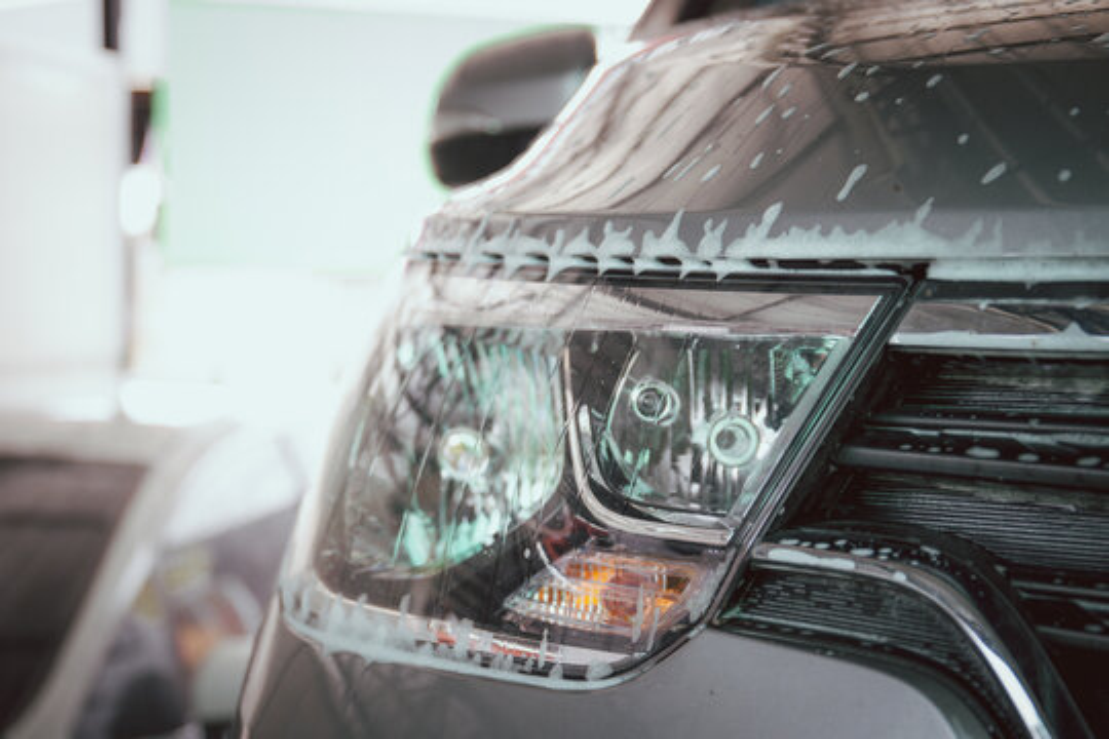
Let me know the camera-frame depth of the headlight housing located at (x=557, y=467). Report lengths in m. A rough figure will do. approximately 1.31 metres
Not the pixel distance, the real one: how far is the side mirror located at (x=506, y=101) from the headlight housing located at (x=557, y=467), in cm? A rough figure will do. approximately 79 centimetres
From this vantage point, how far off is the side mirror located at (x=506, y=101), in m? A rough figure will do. approximately 1.99 metres
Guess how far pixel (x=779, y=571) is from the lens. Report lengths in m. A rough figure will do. approximately 1.24 metres
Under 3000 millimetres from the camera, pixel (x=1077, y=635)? yes
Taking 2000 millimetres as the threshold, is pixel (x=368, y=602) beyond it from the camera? no
